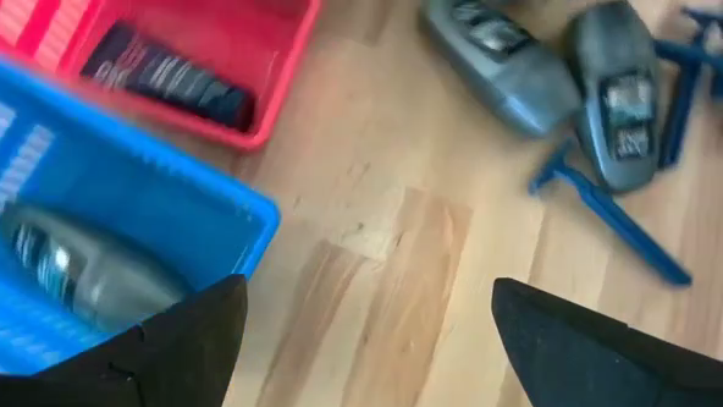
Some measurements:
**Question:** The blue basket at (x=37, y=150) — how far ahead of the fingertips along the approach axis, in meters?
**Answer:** 0.120 m

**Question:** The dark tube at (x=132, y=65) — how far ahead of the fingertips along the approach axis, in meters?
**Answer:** 0.138 m

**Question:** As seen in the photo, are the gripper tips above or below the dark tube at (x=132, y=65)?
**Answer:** below

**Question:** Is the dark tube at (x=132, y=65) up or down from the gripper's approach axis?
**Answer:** up

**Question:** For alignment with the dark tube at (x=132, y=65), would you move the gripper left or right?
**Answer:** left

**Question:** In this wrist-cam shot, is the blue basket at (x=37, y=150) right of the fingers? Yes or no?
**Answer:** no

